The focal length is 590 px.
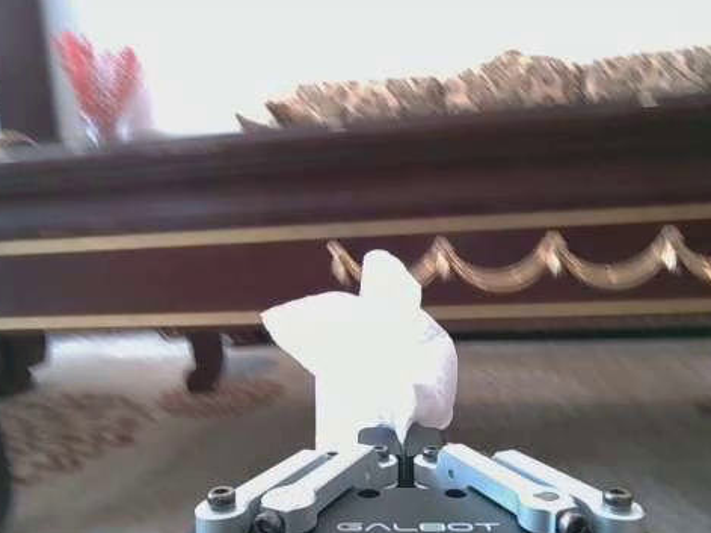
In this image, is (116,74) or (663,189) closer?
(663,189)

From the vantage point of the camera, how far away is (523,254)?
64.4cm

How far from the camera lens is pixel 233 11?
2.502m

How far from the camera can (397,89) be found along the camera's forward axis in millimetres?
2120

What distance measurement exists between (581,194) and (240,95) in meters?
2.169

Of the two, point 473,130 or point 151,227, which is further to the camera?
point 151,227

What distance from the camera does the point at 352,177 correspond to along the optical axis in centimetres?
65.6

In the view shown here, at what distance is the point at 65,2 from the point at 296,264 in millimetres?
2538

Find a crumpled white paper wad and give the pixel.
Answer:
[364,346]

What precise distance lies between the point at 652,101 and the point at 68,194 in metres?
0.654

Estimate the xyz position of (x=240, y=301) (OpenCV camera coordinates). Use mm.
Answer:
(-137, 42, 711)

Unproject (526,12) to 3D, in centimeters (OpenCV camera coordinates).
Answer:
(65.4, -97.1, 229.8)

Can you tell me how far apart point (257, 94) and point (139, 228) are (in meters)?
1.966

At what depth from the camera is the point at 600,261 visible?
2.067ft

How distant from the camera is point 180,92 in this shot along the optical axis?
2.606 m

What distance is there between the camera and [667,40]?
7.249 feet

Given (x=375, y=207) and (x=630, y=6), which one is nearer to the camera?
(x=375, y=207)

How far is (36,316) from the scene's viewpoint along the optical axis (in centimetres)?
76.0
